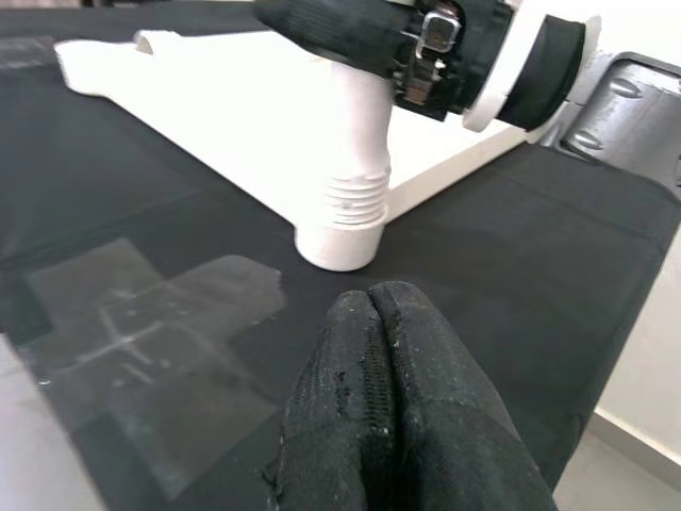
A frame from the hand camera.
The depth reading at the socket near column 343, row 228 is 26.6 cm.
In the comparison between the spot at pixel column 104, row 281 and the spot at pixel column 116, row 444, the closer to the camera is the spot at pixel column 116, row 444.
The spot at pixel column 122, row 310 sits 24.5 cm from the camera.
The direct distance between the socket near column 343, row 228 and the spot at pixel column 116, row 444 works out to 15.8 cm.
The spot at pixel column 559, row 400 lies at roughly 24.4 cm from the camera.
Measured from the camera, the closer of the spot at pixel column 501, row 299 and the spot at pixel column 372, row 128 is the spot at pixel column 372, row 128.
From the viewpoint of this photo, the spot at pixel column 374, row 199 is 26.5 cm away.
